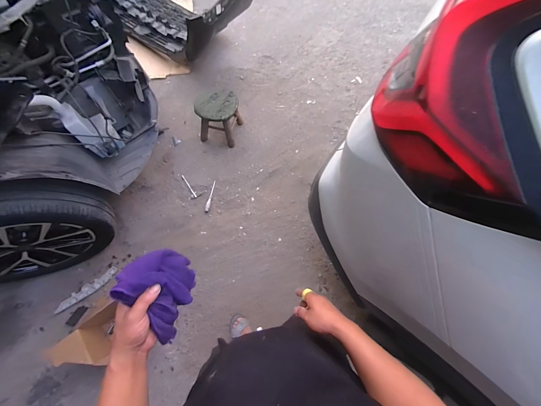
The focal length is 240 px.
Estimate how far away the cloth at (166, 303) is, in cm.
43.0
